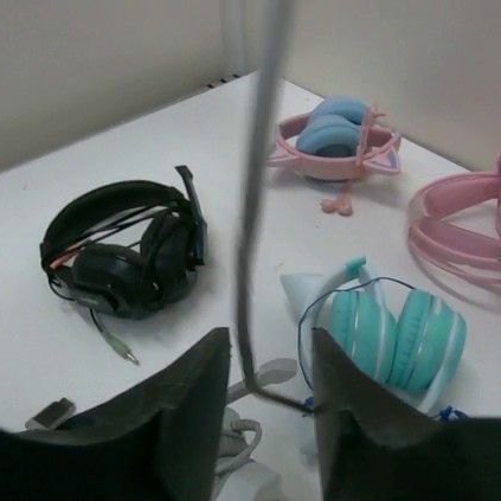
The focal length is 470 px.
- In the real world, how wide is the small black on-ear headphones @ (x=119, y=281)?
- Roughly 0.159 metres.
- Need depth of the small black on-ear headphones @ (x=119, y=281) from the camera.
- I'd say 0.403 metres.
